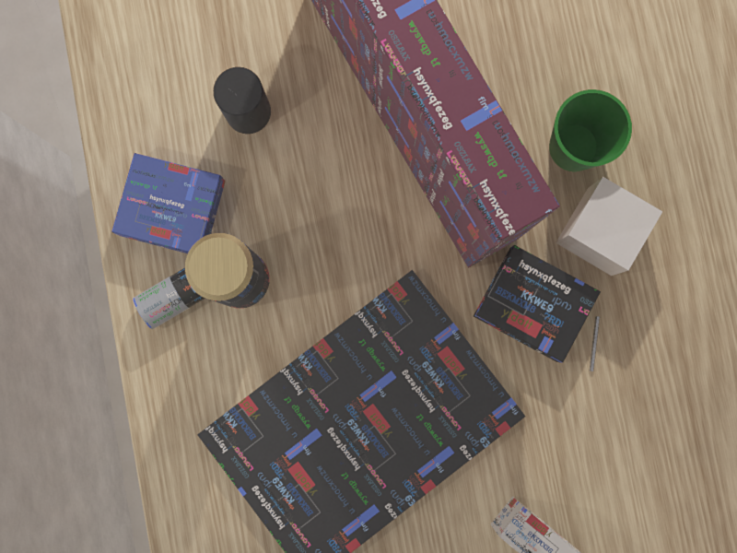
> From the camera, how far is the cup at (590, 131)? Reply in plain English.
The z-distance from the camera to the cup at (590, 131) is 89.5 cm.
> what depth is the block at (609, 227) at
Reply in plain English.
The photo places the block at (609, 227) at a depth of 83.3 cm.
> What's the range from the camera to pixel (578, 155)? Reply in plain English.
The range from the camera to pixel (578, 155) is 89.3 cm.
> how much further is pixel (7, 182) than pixel (398, 491) from the cam
Reply in plain English.
Taking pixel (398, 491) as the reference, pixel (7, 182) is farther away by 61.3 cm.
> Which is farther out, pixel (76, 167) or pixel (478, 49)? Reply in plain English.
Between pixel (76, 167) and pixel (478, 49), the greater distance from the camera belongs to pixel (76, 167).
> how far pixel (76, 167) from the cup at (590, 131)
Reply in plain English.
The cup at (590, 131) lies at a distance from pixel (76, 167) of about 122.3 cm.
